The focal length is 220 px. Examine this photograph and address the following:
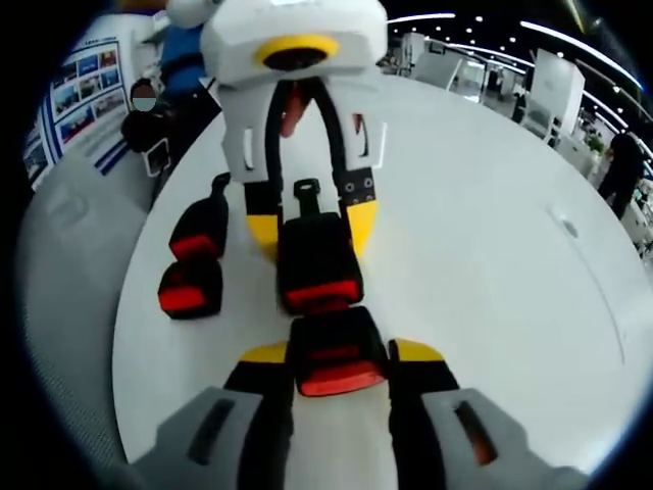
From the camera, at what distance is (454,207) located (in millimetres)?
209

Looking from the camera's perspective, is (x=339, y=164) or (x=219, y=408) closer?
(x=219, y=408)

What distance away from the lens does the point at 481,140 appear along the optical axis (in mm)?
352

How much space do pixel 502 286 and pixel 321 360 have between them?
0.535 feet

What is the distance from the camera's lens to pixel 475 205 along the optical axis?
212 mm

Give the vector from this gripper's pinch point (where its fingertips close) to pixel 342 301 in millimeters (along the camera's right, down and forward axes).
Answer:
(1, -31, 5)

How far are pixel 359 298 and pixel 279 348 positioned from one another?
0.059 meters

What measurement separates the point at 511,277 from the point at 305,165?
27.0 centimetres

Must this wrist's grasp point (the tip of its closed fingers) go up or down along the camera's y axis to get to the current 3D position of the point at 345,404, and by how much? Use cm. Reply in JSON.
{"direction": "down", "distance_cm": 3.1}

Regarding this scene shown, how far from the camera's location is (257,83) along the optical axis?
8.2 cm

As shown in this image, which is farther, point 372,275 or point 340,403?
point 372,275

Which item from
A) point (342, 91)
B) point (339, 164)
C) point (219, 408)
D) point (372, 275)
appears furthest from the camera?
point (372, 275)

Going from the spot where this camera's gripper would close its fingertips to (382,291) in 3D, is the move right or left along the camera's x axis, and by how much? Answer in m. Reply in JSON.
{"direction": "right", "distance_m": 0.031}

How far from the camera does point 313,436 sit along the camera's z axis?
0.094 metres

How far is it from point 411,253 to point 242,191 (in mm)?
203

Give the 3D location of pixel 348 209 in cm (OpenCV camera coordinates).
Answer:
(0.9, -2.7, 13.8)

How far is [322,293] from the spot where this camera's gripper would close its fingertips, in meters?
0.038

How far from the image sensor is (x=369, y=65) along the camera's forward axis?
8.2 cm

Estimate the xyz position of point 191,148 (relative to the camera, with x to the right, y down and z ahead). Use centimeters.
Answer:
(-33.2, -23.7, 38.1)

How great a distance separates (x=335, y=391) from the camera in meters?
0.102

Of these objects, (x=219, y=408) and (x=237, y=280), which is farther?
(x=237, y=280)

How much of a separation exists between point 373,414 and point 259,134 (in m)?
0.177

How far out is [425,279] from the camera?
0.519 feet

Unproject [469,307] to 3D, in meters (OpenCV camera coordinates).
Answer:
(0.104, 0.044, 0.140)

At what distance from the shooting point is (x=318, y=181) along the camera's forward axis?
0.242 metres

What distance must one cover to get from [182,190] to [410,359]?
13.80 inches

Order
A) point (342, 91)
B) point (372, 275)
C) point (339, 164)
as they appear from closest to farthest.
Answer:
point (342, 91)
point (339, 164)
point (372, 275)
